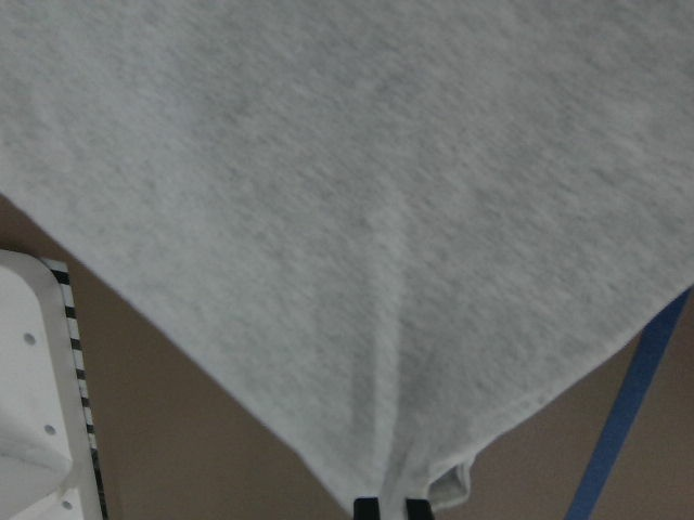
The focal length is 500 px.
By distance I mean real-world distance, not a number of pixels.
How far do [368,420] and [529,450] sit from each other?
0.265 feet

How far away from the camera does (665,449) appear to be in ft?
0.670

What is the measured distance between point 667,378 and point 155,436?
23.8 centimetres

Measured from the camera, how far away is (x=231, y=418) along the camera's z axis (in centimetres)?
24.4

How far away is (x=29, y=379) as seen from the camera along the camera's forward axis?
243 millimetres

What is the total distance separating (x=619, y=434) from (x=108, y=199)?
0.749 ft

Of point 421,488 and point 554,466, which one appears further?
point 554,466

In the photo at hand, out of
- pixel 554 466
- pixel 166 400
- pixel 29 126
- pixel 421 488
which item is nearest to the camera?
pixel 421 488

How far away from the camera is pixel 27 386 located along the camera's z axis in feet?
0.807

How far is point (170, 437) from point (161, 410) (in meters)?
0.017

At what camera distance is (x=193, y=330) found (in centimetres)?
20.9

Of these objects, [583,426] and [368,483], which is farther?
[583,426]

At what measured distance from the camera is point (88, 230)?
20.3 centimetres

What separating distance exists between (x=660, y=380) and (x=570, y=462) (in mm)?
53

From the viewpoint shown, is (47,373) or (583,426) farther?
(47,373)

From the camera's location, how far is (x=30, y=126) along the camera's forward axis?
0.641 ft

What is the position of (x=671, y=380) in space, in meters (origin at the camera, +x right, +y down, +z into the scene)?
(0.124, 0.047, 0.192)

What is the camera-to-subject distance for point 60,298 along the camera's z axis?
0.760 ft

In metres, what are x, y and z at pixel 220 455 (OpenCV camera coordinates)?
(-0.065, 0.101, 0.256)

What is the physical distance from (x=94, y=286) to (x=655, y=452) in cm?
25.3

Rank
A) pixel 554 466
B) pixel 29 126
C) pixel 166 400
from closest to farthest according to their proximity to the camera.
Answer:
1. pixel 29 126
2. pixel 554 466
3. pixel 166 400

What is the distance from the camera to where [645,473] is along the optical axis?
211mm

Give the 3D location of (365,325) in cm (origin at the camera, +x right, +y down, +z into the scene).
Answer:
(0.7, 2.5, 18.6)
